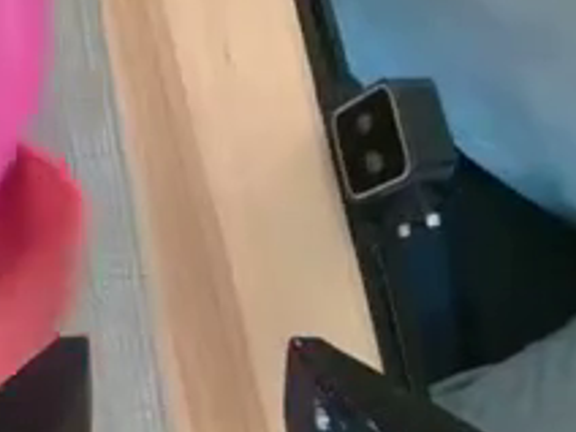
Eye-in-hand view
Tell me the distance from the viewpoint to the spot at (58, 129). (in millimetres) 369
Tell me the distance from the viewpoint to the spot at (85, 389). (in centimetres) 9.2
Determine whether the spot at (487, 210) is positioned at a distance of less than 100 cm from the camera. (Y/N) Y.
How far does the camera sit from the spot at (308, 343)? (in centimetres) 10.8
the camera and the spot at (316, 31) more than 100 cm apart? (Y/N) N.
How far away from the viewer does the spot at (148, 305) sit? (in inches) 14.5
